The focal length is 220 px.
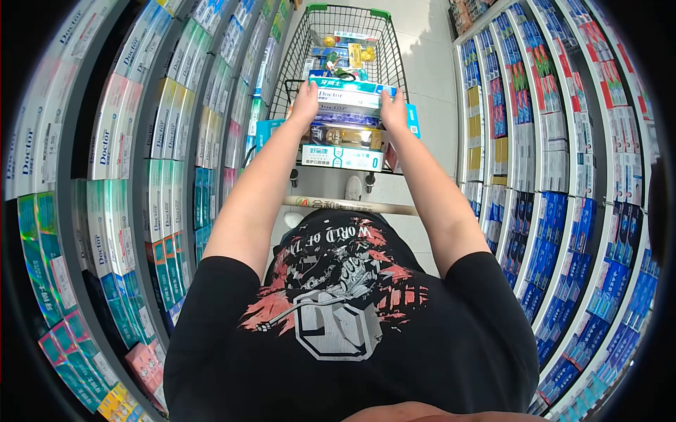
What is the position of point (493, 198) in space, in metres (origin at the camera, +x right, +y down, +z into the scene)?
(1.008, -0.093, 1.126)

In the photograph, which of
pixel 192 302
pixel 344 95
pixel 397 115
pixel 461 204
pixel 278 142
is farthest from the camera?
pixel 344 95

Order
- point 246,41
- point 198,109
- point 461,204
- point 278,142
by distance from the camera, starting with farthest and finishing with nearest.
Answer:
1. point 246,41
2. point 198,109
3. point 278,142
4. point 461,204

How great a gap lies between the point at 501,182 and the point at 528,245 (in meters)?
0.458

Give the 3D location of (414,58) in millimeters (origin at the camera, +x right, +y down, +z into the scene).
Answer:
(638, -1275, 1371)

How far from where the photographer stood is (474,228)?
297 mm

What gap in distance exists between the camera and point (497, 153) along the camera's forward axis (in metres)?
1.076

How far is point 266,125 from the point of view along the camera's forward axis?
0.541 meters

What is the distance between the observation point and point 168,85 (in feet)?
1.249

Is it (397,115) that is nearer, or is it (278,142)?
(278,142)

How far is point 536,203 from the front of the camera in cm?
74.5

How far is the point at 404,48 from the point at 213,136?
5.253 feet

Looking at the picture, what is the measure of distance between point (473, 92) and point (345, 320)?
5.654ft

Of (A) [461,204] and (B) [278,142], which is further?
(B) [278,142]

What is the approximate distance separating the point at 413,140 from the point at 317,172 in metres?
1.052

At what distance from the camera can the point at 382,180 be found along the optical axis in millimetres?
1406

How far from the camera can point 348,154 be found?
548mm

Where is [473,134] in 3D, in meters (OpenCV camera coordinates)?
(0.990, -0.570, 1.277)

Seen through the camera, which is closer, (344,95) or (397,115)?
(397,115)

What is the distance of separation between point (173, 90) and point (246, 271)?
1.911ft

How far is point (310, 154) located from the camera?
545 millimetres

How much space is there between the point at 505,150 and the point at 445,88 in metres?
0.781

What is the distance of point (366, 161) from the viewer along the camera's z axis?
0.554 m
